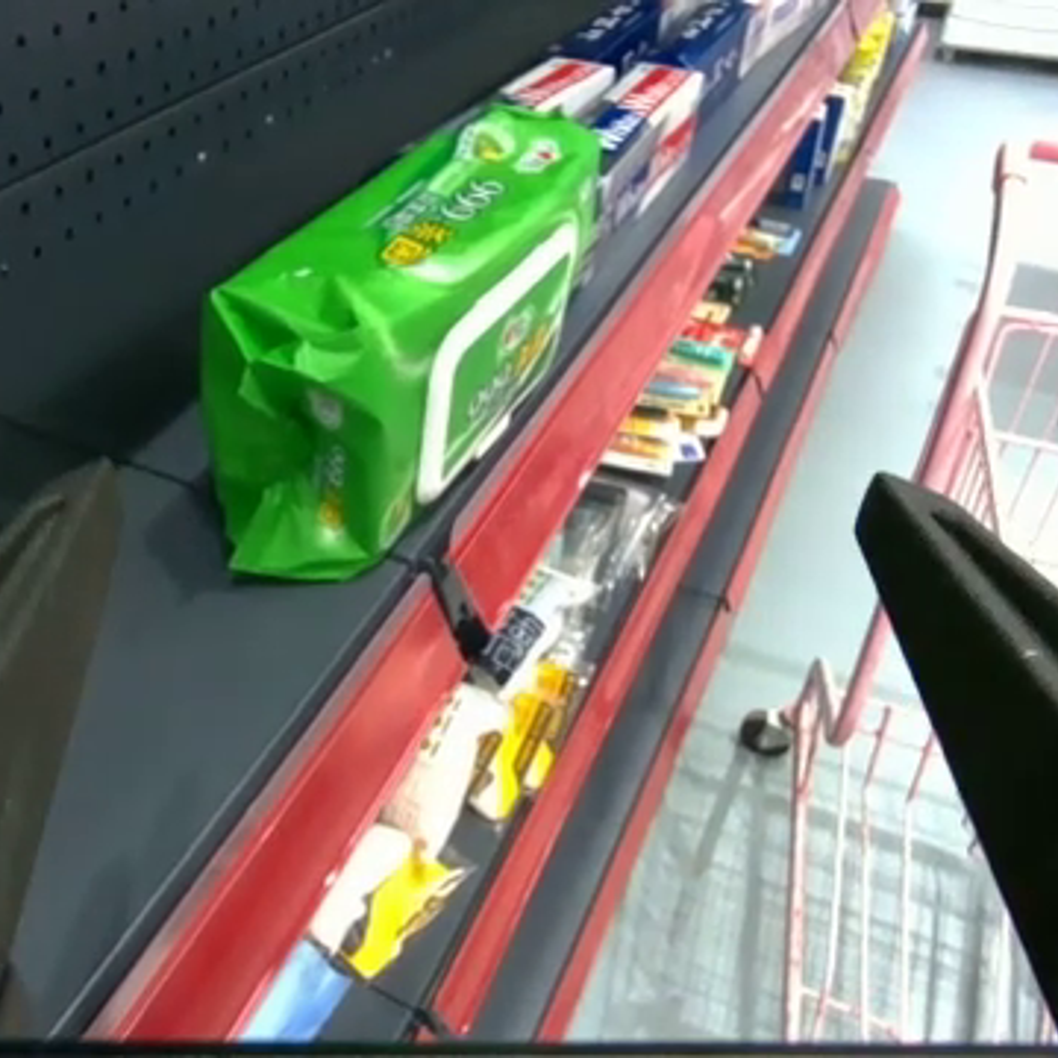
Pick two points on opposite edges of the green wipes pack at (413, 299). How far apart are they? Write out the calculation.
Physical span: about 21.0 cm
Opposite edges: (221, 507), (577, 123)
Span in pixels = sqrt((577 - 221)^2 + (507 - 123)^2) = 524 px
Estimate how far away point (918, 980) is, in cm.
115.5
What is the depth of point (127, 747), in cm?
30.5
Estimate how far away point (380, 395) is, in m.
0.29
